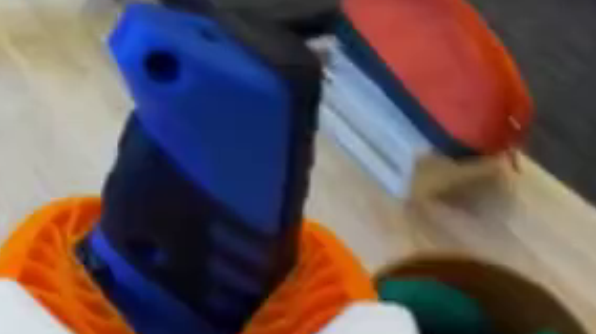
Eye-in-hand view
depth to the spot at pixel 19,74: 78 cm
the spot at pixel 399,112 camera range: 70 cm
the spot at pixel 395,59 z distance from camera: 70 cm
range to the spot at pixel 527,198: 72 cm
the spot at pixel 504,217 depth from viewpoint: 69 cm
